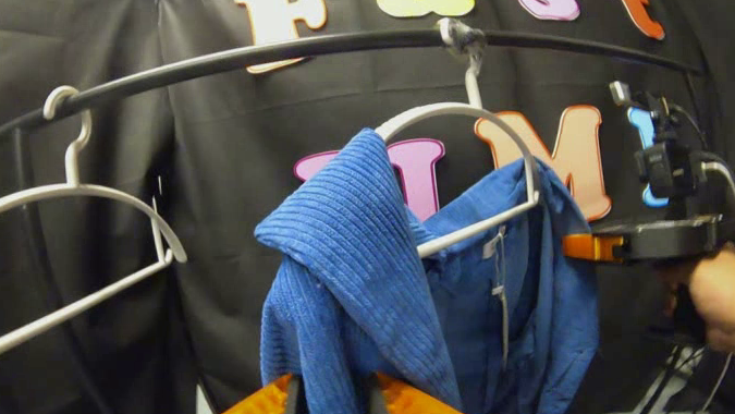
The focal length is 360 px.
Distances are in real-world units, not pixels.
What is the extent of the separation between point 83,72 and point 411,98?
2.253 feet

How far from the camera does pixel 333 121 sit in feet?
2.22

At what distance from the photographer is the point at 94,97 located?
0.607 feet

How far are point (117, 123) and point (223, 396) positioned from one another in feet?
2.59

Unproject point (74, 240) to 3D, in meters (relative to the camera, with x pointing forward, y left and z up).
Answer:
(0.436, 0.497, -0.060)

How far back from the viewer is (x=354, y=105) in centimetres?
67.3

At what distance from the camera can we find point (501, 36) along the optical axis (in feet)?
0.80

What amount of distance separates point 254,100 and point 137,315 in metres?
0.56

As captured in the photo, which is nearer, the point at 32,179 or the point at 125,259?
the point at 32,179

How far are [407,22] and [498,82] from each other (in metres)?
0.24

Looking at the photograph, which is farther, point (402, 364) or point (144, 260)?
point (144, 260)

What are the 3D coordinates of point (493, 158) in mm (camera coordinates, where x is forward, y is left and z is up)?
(661, -255, 111)

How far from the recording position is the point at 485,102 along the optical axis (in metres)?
0.66

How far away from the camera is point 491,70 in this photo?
0.66m

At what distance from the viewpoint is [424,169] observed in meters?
0.66

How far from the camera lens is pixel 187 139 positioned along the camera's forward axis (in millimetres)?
688
